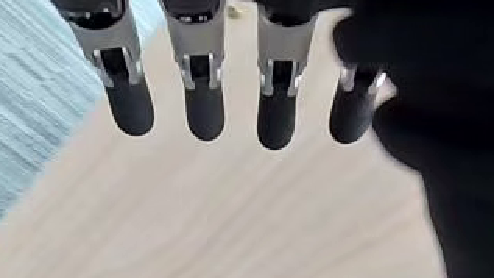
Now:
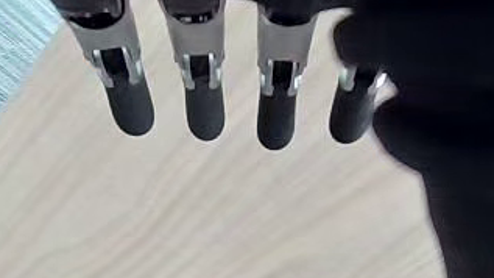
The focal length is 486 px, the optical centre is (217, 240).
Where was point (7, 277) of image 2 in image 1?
out of view
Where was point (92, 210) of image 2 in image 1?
[142, 235]
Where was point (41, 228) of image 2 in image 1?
[92, 251]
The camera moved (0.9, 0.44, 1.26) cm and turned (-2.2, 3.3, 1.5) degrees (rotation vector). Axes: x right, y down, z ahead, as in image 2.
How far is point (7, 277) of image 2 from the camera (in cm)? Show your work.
Same point in image 1: out of view, so can't triangulate
Estimated depth ≈ 31.7 cm
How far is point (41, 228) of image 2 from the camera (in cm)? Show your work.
Same point in image 1: (92, 251)
Lens distortion: small
Without the rotation = (92, 251) rotated by (2.2, -3.3, -1.5) degrees = (62, 236)
Shift in x = 62 - 41 = 21 px
Pixels from centre = 62 - 217 = -155 px
Depth = (focal length · move right - pixels from centre · move ahead) / shift = (486 · 0.9 - (-155) · 1.26) / 21 = (437.4 - (-195.3)) / 21 = 632.7 / 21 = 30.1 cm
